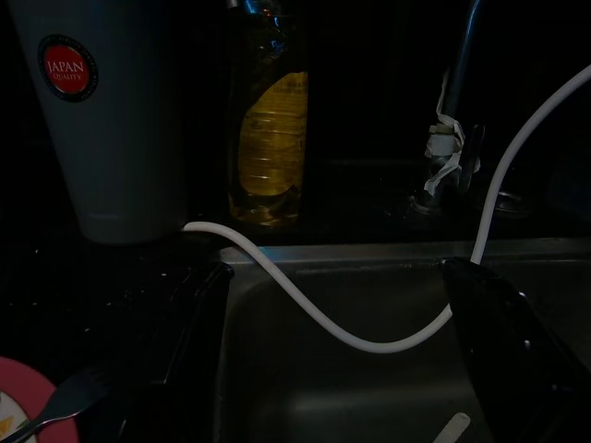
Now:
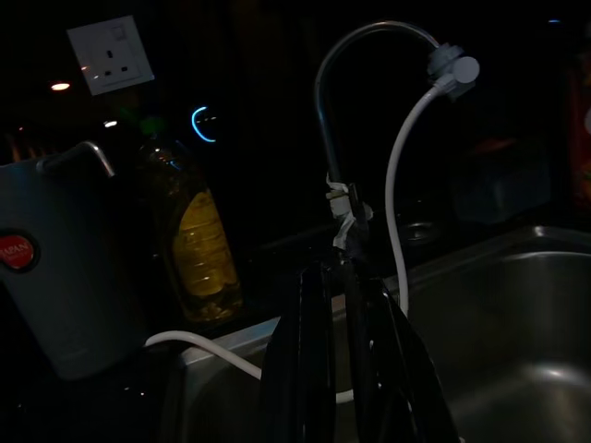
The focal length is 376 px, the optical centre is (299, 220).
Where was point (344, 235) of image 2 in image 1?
[437, 181]
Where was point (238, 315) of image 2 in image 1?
[289, 228]
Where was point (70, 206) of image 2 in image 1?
[145, 34]
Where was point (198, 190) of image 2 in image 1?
[291, 70]
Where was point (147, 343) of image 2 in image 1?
[185, 228]
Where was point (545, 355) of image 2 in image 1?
hidden
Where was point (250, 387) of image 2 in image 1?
[290, 308]
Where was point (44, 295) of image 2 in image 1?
[89, 138]
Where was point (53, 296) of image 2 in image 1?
[98, 142]
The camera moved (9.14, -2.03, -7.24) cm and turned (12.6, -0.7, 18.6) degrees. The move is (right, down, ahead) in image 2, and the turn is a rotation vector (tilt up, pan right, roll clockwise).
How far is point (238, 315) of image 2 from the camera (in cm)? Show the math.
Same point in image 1: (289, 228)
Lens distortion: small
Without the rotation = (289, 228) rotated by (-12.6, 0.7, -18.6) degrees = (310, 313)
Parallax in x = 310 − 238 = 72 px
Pixels from centre = 310 − 299 = 11 px
Depth = (focal length × move right − pixels from centre × move ahead) / parallax = (376 × 9.14 − 11 × (-7.24)) / 72 = (3436.64 − (-79.64)) / 72 = 3516.28 / 72 = 48.8 cm
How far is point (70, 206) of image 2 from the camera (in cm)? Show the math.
Same point in image 1: (145, 34)
Lens distortion: small
Without the rotation = (145, 34) rotated by (-12.6, 0.7, -18.6) degrees = (125, 180)
Parallax in x = 125 − 70 = 55 px
Pixels from centre = 125 − 299 = -174 px
Depth = (focal length × move right − pixels from centre × move ahead) / parallax = (376 × 9.14 − (-174) × (-7.24)) / 55 = (3436.64 − 1259.76) / 55 = 2176.88 / 55 = 39.6 cm
